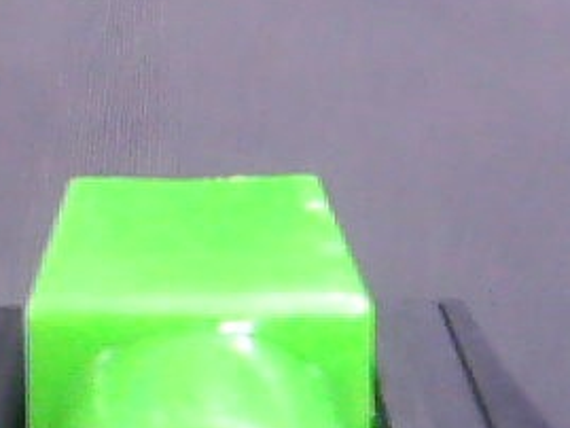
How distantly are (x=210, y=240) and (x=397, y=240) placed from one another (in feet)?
1.116

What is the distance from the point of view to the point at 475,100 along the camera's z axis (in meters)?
0.524

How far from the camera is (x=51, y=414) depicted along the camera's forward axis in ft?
0.316

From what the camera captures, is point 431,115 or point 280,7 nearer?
point 431,115

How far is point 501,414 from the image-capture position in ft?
0.329

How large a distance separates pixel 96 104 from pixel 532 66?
23.1 centimetres

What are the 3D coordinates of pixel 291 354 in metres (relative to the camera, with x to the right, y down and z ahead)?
(0.000, 0.013, 0.100)

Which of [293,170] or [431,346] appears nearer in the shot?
[431,346]

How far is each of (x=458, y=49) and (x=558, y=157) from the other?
0.280 ft

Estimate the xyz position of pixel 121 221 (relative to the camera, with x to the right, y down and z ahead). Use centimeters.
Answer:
(-1.7, 0.1, 11.2)

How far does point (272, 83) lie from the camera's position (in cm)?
50.7

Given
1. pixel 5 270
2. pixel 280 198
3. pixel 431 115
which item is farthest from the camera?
pixel 431 115

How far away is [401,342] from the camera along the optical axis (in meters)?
0.107

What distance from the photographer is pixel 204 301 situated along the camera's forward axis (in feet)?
0.324

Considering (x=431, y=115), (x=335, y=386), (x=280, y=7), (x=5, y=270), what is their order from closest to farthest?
(x=335, y=386) → (x=5, y=270) → (x=431, y=115) → (x=280, y=7)

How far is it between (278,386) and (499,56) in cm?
48.4

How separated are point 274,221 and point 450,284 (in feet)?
1.070

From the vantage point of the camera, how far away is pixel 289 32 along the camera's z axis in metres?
0.540

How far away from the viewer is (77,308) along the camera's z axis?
3.79 inches

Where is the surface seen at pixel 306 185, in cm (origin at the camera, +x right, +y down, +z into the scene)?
(0.2, -0.3, 12.4)

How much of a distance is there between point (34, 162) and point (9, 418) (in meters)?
0.355

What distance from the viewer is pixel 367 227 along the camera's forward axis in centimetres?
44.8
